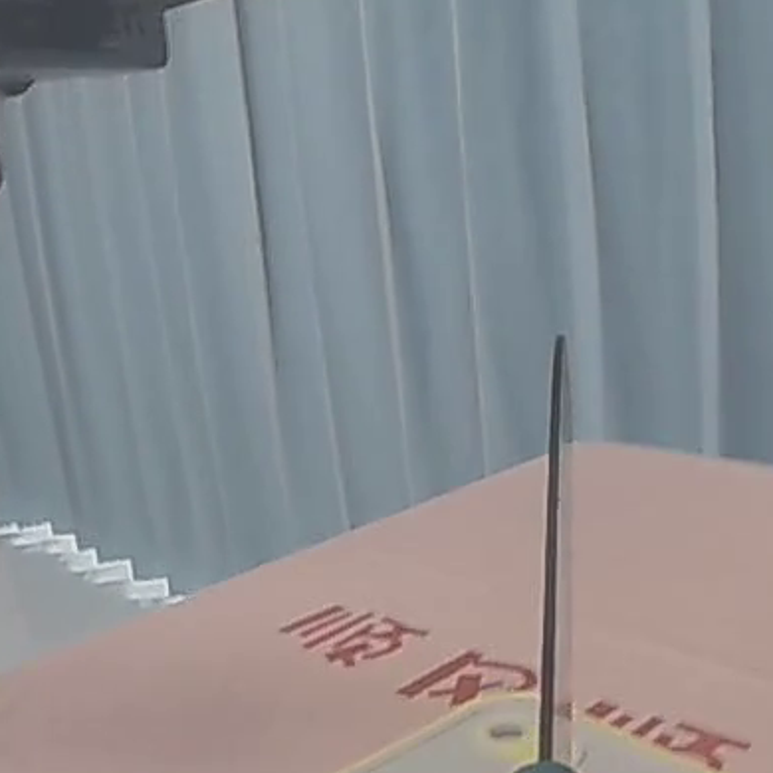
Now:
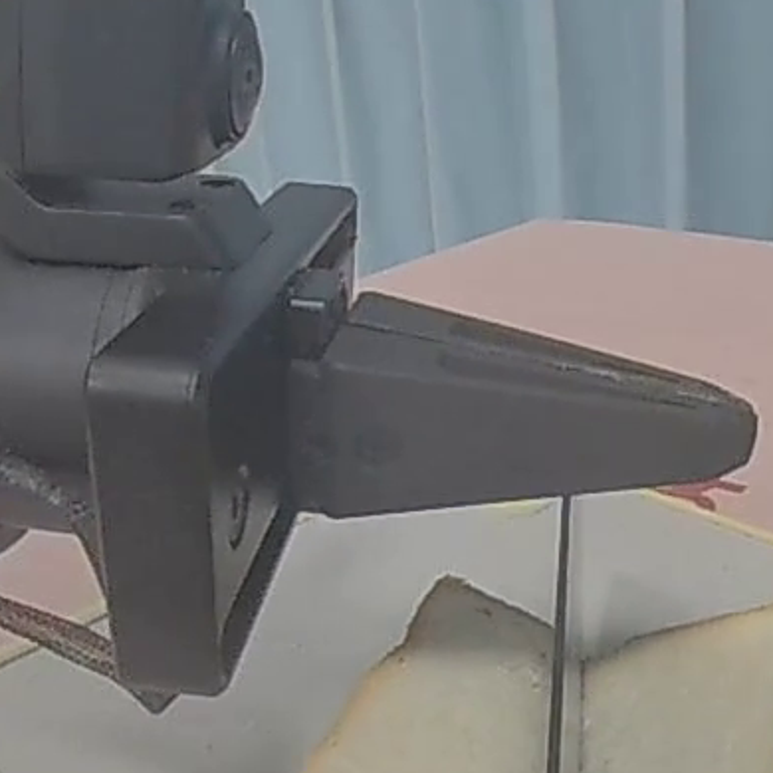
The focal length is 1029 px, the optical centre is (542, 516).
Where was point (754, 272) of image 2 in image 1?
[768, 504]
